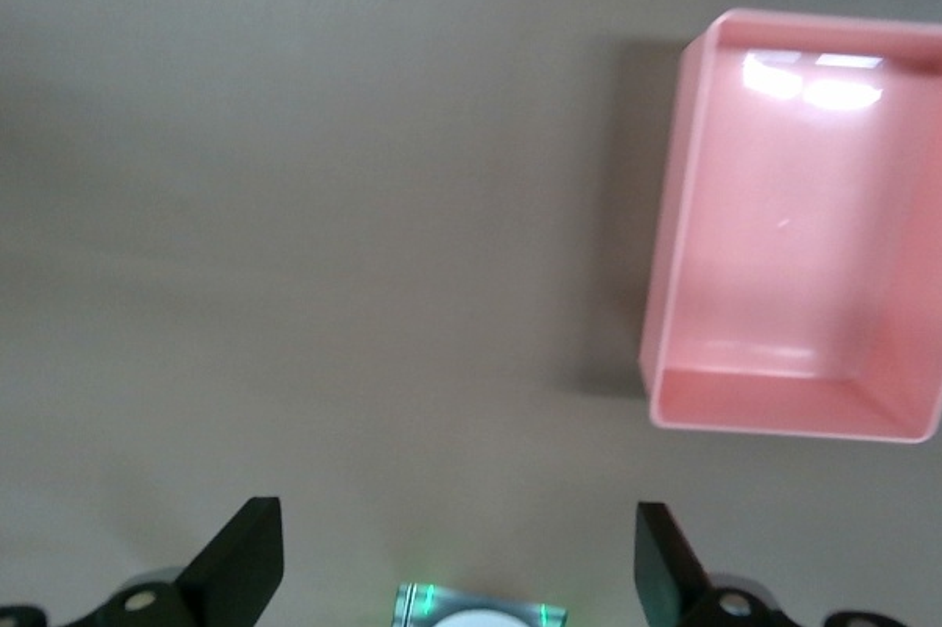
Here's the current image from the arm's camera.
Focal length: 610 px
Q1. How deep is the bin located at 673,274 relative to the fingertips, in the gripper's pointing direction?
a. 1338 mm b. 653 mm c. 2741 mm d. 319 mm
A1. d. 319 mm

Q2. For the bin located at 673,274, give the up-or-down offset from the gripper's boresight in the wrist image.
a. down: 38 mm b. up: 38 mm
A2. b. up: 38 mm

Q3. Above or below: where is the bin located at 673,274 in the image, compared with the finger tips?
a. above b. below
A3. a. above

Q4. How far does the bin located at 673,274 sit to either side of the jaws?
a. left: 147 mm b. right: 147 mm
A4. b. right: 147 mm

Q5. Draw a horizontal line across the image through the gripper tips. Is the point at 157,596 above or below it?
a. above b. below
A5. b. below

